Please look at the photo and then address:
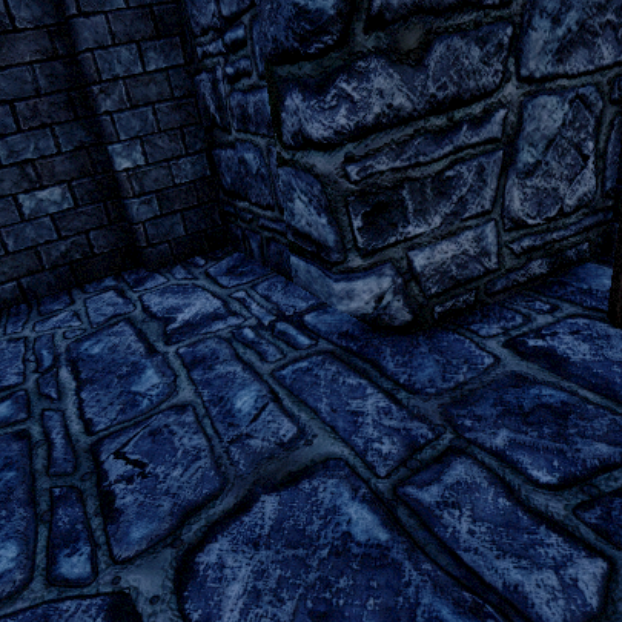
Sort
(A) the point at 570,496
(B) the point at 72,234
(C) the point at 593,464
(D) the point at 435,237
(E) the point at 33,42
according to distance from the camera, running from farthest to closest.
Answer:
(B) the point at 72,234
(E) the point at 33,42
(D) the point at 435,237
(C) the point at 593,464
(A) the point at 570,496

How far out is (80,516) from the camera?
149 cm

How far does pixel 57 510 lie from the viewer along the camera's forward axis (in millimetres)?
1526

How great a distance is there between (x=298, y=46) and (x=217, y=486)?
1484mm

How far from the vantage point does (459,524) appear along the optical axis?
4.39ft

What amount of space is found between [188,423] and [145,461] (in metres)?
0.23

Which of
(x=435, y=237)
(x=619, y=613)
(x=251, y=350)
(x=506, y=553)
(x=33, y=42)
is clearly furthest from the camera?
(x=33, y=42)

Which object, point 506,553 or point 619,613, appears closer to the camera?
point 619,613

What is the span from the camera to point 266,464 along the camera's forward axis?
1616mm

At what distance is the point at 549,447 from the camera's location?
1.55 m

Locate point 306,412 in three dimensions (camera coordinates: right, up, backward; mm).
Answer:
(-26, -380, -1839)

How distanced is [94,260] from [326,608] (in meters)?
3.11

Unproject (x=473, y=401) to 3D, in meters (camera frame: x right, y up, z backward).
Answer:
(0.55, -0.32, -1.78)

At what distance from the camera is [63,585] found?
1275 mm

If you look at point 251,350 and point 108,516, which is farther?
point 251,350

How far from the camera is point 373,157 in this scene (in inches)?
71.5

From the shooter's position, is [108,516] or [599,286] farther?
[599,286]

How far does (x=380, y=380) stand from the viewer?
1968 mm

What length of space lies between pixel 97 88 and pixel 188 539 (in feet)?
9.43

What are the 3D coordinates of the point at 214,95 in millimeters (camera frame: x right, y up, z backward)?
(-629, 1367, -3093)

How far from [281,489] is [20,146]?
9.63 feet

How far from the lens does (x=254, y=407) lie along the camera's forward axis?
190cm

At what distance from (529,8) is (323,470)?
1838 millimetres
